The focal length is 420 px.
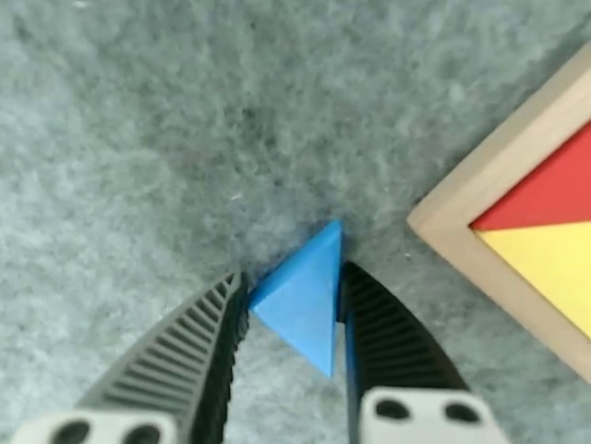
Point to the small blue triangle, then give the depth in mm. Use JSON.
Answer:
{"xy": [306, 301], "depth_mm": 111}

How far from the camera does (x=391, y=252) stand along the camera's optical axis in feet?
0.398

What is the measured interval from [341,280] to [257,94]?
5.4 centimetres

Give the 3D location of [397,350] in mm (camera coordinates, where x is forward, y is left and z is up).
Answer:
(90, -24, -28)

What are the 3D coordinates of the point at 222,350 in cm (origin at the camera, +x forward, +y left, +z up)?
(9.5, 1.4, -3.0)

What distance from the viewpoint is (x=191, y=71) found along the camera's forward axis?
0.301ft

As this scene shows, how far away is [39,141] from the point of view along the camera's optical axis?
0.100 metres

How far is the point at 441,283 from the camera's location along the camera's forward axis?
0.127 metres

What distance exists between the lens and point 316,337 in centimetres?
11.5

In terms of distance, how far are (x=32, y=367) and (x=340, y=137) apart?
128 millimetres

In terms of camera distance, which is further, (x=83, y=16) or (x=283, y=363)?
(x=283, y=363)

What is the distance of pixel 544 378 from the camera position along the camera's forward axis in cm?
15.2

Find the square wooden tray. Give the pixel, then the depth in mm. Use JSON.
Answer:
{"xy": [459, 226], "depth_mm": 104}

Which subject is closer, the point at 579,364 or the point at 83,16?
the point at 83,16

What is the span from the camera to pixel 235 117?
9.7cm

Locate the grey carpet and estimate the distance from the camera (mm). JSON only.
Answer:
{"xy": [138, 110], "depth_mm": 97}

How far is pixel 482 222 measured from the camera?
10.3 centimetres

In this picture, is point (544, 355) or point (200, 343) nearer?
point (200, 343)

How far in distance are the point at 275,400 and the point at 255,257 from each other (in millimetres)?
57

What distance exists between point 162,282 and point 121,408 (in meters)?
0.051
